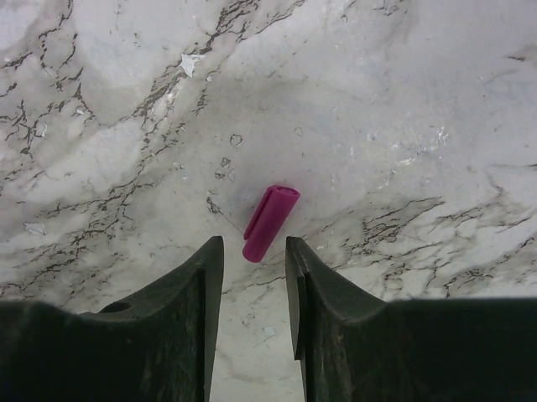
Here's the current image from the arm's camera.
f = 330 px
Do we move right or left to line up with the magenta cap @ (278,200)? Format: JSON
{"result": "right"}

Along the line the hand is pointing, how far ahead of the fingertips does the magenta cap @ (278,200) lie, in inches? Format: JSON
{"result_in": 0.6}

